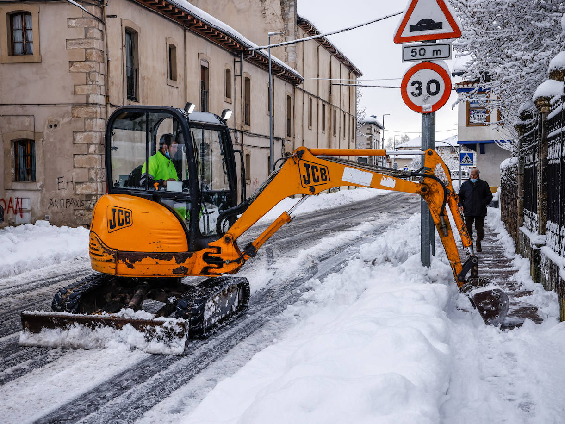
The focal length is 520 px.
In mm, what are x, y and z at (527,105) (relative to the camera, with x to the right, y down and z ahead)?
(4355, -1887, 9302)

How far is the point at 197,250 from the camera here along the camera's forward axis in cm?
570

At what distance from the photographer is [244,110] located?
2655cm

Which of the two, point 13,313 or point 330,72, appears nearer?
point 13,313

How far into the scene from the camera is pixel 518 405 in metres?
3.57

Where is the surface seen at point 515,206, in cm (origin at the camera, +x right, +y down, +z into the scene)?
(495, -12, 1113)

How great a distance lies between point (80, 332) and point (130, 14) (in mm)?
14188

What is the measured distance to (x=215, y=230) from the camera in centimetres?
603

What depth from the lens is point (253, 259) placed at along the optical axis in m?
10.2

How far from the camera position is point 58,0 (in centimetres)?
1500

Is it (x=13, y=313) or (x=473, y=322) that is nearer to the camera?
(x=473, y=322)

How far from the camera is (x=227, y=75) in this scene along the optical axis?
24.7 meters

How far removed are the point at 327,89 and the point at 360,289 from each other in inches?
1453

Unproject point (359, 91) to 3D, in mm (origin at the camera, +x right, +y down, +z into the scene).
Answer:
(10724, -16860, 72653)

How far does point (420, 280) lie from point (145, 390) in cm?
353

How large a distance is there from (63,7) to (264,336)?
13.6 metres

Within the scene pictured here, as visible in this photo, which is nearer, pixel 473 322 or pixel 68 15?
pixel 473 322

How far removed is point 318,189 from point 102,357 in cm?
280

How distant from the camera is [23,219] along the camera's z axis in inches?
611

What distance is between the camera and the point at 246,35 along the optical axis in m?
32.8

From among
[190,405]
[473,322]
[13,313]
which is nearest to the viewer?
[190,405]

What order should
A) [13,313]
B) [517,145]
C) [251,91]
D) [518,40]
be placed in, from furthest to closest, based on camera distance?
1. [251,91]
2. [517,145]
3. [518,40]
4. [13,313]

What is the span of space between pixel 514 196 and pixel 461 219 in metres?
6.70
